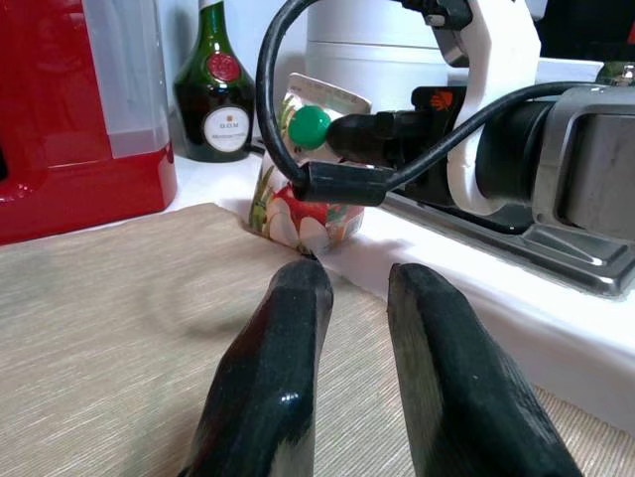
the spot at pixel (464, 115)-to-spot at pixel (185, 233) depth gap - 15 cm
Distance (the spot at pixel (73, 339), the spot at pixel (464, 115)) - 21 cm
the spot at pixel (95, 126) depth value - 30 cm
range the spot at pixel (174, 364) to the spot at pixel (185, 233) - 15 cm
